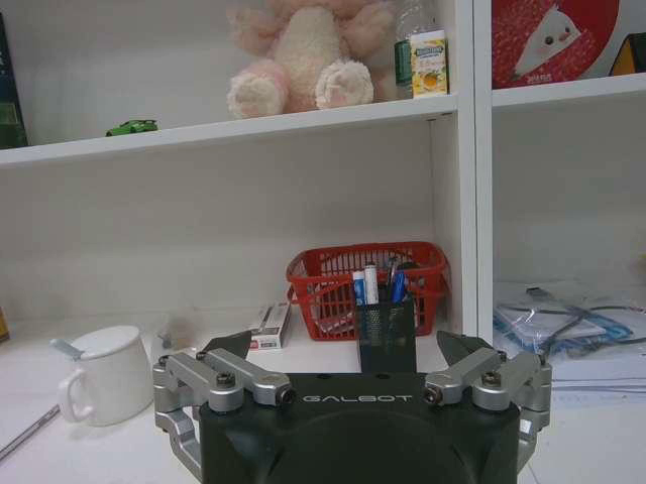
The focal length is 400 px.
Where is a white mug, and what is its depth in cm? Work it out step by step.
Location: (106, 390)
Edge pixels: (89, 334), (115, 423)
Apparent size = sqrt((115 - 89)^2 + (423 - 334)^2) = 93 px
Actual size: about 11.7 cm
Depth = focal length * actual size / apparent size = 400 * 11.7 / 93 = 50.3 cm
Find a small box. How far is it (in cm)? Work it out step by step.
Location: (267, 328)
Edge pixels: (250, 326), (287, 326)
Apparent size = 287 - 250 = 37 px
Actual size: about 6.2 cm
Depth = focal length * actual size / apparent size = 400 * 6.2 / 37 = 67.0 cm
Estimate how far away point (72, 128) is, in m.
0.764
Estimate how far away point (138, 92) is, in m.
0.731
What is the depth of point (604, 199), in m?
0.687
